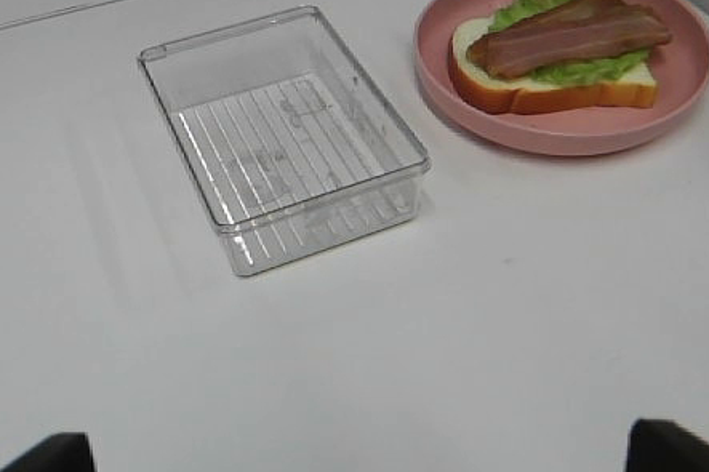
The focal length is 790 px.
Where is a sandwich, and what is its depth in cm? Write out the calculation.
Pixel: (567, 48)
Endpoints: (449, 55), (666, 42)
Size in pixels = √((666 - 449)² + (55 - 42)²) = 217 px
Actual size ≈ 15.2 cm
Distance = focal length · actual size / size in pixels = 790 · 15.2 / 217 = 55.3 cm
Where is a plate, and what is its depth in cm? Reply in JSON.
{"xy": [684, 61], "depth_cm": 56.3}
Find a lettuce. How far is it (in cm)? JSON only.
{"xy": [530, 0], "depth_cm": 59.8}
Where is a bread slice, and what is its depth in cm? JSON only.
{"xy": [495, 96], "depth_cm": 54.6}
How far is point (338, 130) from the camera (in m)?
0.56
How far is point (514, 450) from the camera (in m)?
0.39
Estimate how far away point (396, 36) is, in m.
0.63
